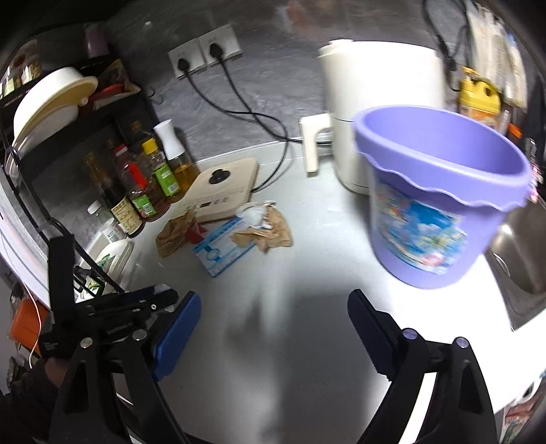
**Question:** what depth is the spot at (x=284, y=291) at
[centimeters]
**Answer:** 25.2 cm from the camera.

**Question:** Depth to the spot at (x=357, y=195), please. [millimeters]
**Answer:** Close to 348 mm.

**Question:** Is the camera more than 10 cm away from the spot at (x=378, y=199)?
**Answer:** Yes

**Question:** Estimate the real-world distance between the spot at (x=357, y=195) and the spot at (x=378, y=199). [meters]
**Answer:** My estimate is 0.177 m.

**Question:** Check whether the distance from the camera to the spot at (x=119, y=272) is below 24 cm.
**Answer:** No

